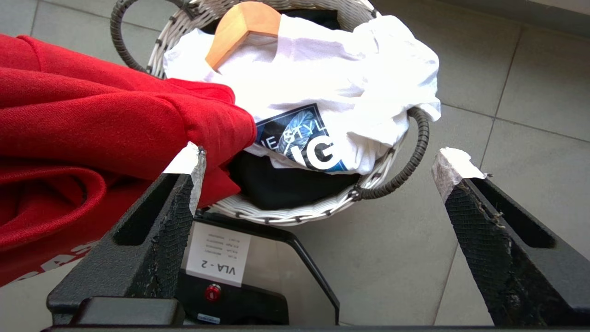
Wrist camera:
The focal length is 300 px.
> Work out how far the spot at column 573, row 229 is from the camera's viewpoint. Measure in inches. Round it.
29in from the camera.
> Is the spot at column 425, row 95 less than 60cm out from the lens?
yes
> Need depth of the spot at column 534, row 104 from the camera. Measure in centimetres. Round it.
Estimated at 74cm.
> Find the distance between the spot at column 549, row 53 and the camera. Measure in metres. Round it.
0.73m from the camera.
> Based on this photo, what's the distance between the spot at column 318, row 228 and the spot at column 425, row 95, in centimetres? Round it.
~47cm
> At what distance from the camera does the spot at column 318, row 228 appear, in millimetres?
Maybe 767mm.
